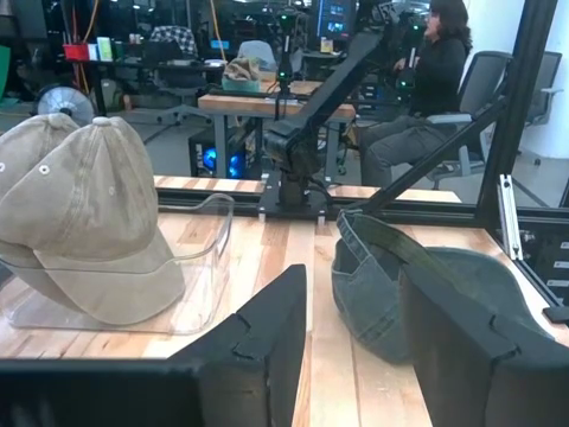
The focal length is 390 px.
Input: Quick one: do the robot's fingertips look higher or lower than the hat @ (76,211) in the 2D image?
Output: Lower
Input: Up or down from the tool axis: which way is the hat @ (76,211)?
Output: Down
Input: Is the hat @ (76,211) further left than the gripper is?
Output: Yes
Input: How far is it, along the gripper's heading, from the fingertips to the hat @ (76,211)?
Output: 0.248 meters
